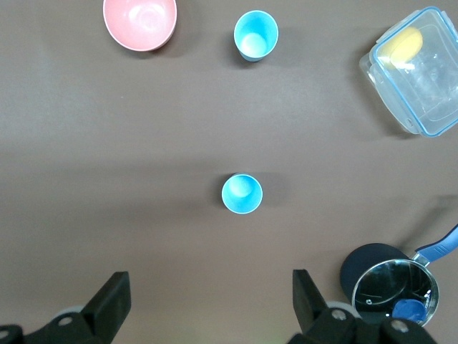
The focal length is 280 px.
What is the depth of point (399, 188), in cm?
59.5
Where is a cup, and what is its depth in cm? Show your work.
Pixel: (256, 29)
Opposite edges: (236, 44), (276, 24)
Size in the image = √((276 - 236)² + (44 - 24)²) = 45 px
Physical size ≈ 8.2 cm
Depth = focal length · physical size / size in the image = 280 · 8.2 / 45 = 51.0 cm
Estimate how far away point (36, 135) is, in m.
0.597
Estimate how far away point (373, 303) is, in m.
0.567
